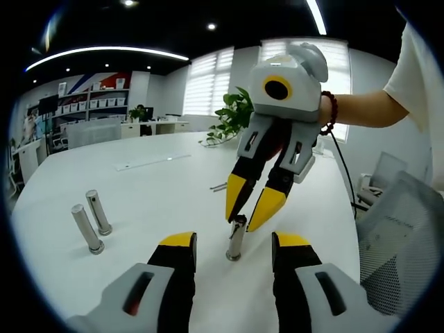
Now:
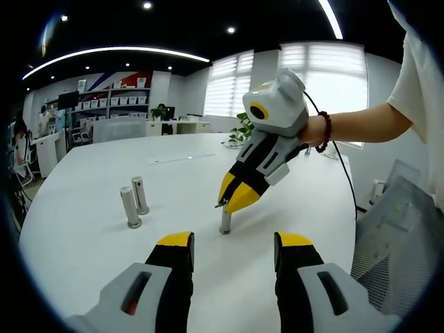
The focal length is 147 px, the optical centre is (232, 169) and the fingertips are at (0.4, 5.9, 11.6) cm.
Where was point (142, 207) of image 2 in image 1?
[103, 227]
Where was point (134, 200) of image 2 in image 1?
[90, 219]
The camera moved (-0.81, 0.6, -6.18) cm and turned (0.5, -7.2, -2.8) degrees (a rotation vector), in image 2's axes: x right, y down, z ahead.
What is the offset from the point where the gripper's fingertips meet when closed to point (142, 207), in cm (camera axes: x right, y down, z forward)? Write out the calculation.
Match in image 1: (103, 227)
Lens distortion: too large to triangulate
Depth by eye ≈ 21.6 cm
Right of the camera ≈ -15.7 cm
Down from the camera ≈ 6.7 cm
From the fingertips = (right, down, depth) - fingertips = (-15.7, 6.7, 21.6) - (0.4, 5.9, 11.6) = (-16.1, 0.8, 10.0) cm
Is that point where the fingertips would close? no
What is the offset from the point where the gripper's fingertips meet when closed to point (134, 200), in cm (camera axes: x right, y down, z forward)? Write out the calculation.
Match in image 1: (90, 219)
Lens distortion: too large to triangulate
Depth by eye ≈ 18.5 cm
Right of the camera ≈ -15.0 cm
Down from the camera ≈ 4.7 cm
From the fingertips = (right, down, depth) - fingertips = (-15.0, 4.7, 18.5) - (0.4, 5.9, 11.6) = (-15.4, -1.2, 6.9) cm
Is that point where the fingertips would close? no
